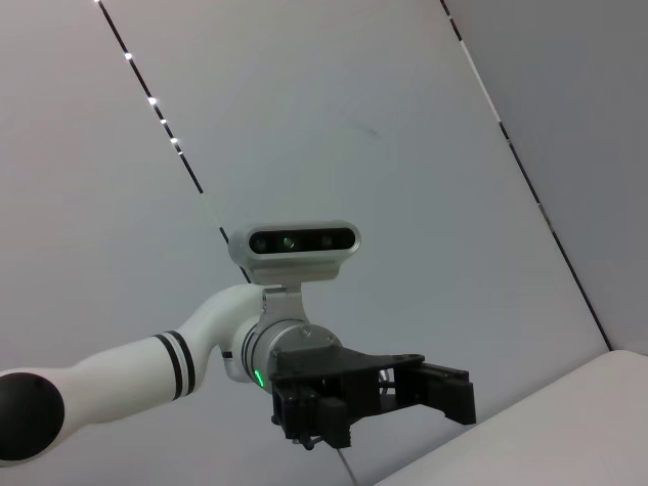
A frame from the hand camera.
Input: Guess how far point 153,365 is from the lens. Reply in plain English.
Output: Estimated at 463 mm.
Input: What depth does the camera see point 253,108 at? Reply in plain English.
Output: I'd say 783 mm.
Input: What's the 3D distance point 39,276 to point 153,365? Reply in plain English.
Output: It's about 362 mm.
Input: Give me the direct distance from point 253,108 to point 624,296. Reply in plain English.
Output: About 521 mm.
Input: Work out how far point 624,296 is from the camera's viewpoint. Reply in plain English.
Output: I'd say 777 mm.
